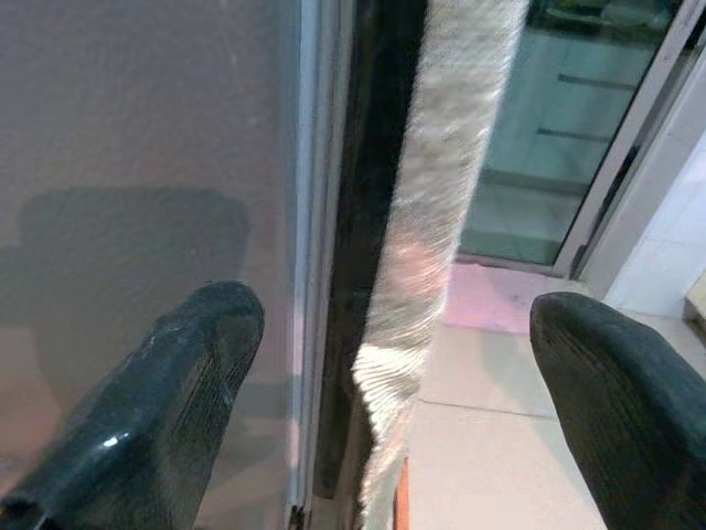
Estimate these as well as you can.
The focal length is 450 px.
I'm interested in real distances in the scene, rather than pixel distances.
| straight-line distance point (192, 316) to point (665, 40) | 58.2 in |
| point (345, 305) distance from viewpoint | 5.1 in |
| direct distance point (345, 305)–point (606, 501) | 3.1 in |
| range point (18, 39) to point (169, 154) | 1.4 in |
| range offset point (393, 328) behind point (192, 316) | 2.2 in |
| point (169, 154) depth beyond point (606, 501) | 1.5 in |
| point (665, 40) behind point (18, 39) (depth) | 41.7 in |
